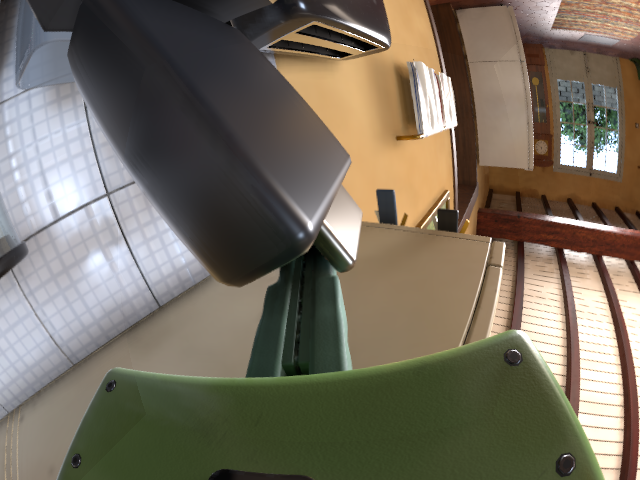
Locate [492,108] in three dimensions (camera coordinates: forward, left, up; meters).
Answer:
(2.043, -1.822, 1.389)

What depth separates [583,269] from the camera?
5.958 ft

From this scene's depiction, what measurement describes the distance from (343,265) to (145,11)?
0.399 ft

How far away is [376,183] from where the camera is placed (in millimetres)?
686

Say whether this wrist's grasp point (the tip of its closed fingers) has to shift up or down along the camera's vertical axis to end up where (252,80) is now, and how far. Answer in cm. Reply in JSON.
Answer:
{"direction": "up", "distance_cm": 6.7}

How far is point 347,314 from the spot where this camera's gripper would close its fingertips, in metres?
0.109

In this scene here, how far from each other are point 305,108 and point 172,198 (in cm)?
10.1

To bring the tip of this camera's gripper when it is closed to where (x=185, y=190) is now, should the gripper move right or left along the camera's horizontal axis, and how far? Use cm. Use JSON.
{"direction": "left", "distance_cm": 3.2}

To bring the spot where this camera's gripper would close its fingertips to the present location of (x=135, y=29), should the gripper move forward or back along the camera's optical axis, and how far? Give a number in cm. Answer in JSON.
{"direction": "back", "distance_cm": 10.4}

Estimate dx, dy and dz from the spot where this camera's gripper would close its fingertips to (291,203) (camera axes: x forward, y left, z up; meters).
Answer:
(-0.084, 0.002, 0.010)

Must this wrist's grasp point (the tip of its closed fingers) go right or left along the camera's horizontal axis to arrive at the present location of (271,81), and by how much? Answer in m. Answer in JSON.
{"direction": "left", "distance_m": 0.020}

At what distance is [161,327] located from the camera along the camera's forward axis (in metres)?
0.252

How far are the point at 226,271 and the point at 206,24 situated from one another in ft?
0.387

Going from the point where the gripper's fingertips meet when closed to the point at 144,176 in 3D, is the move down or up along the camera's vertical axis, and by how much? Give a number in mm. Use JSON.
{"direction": "up", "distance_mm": 21}

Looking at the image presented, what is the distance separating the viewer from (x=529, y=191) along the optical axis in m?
3.748

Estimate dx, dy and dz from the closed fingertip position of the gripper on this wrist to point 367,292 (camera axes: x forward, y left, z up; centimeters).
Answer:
(10.4, -5.2, -5.1)

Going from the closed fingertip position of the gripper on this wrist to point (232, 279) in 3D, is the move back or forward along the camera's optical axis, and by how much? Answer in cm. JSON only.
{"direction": "back", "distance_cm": 6.9}

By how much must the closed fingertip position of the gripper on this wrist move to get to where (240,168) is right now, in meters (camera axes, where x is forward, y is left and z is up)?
(-0.090, 0.014, 0.018)

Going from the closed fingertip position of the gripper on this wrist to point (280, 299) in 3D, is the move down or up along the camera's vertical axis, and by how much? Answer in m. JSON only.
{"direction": "down", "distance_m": 0.019}

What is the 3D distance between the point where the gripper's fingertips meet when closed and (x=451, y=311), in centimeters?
14.3
